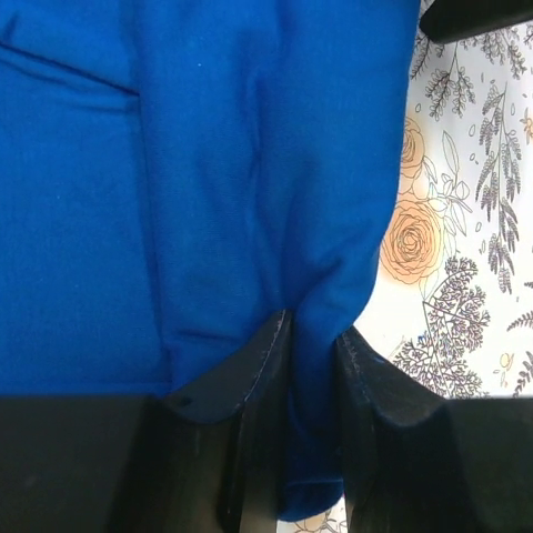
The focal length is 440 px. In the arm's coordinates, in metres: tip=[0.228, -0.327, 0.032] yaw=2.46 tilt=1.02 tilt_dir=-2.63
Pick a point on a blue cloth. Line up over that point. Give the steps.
Blue cloth: pixel (183, 161)
Going straight down, the gripper lands at: (293, 320)
Offset right in the image ≈ -0.045 m
Offset up in the image ≈ 0.049 m
Image right, in the arm's axes = (cos(yaw), sin(yaw)) = (cos(2.46), sin(2.46)) = (-0.777, 0.630)
Image up, in the arm's axes = (-sin(yaw), cos(yaw)) = (-0.630, -0.777)
Move = offset right · image right + offset up · image up = -0.045 · (-0.777, 0.630) + 0.049 · (-0.630, -0.777) = (0.004, -0.066) m
New position = tip + move = (0.228, -0.327) + (0.004, -0.066) = (0.232, -0.393) m
Distance to move = √(0.004² + (-0.066)²) = 0.066 m
Lined up to begin with (within 0.02 m)? 0.066 ≥ 0.02, so no
